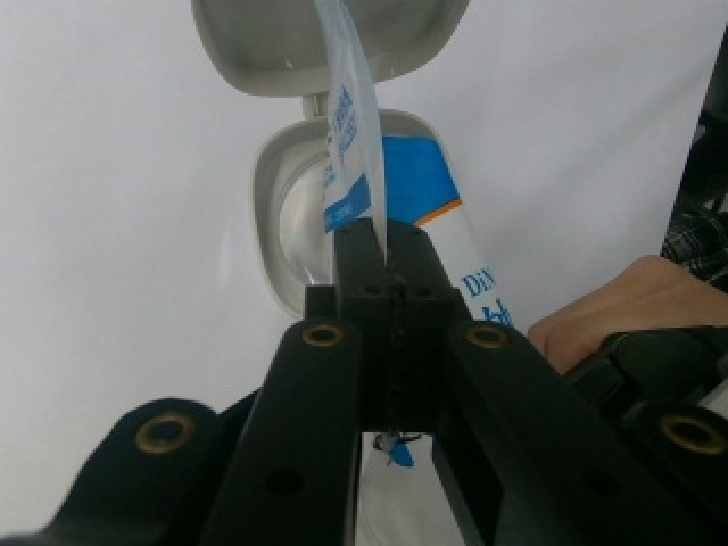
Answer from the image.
Prompt: What distance separates the lid at column 251, row 35 from the camera, in centimetres? Roughly is fine.
Response: Roughly 14cm from the viewpoint.

Prompt: I want the one farther from the camera, the point at column 149, row 201 or the point at column 431, row 399.
Response: That's the point at column 149, row 201.

Prompt: Find the distance between the point at column 51, row 142 and the camera. In centimetres, please. Roughly is fine.
Response: Its depth is about 27cm.

Prompt: What's the distance to the point at column 210, row 240 from the camera position, in centimetres? Roughly is fine.
Response: 27cm from the camera.

Prompt: From the camera, how far is the point at column 260, row 133, in centimetres? Roughly is fine.
Response: 28cm, roughly.

Prompt: Please tell me the depth of the point at column 660, row 149 as seen from the camera. In centimetres, please. Roughly is fine.
Response: 30cm or so.

